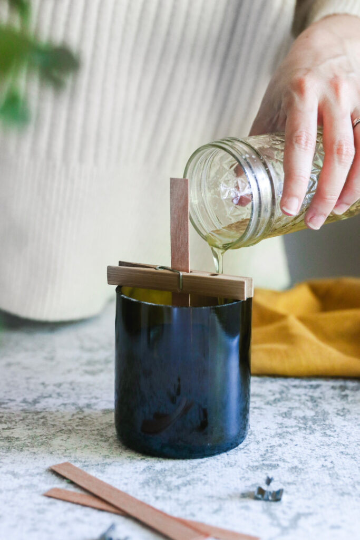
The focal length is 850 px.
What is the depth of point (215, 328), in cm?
45.4
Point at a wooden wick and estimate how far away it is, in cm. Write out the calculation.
Location: (180, 232)
Opposite edges: (178, 178), (181, 305)
Apparent size = √((181 - 178)² + (305 - 178)²) = 127 px
Real size ≈ 7.0 cm
Depth = focal length · real size / apparent size = 850 · 7.0 / 127 = 46.9 cm
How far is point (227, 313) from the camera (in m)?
0.458
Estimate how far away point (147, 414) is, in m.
0.462
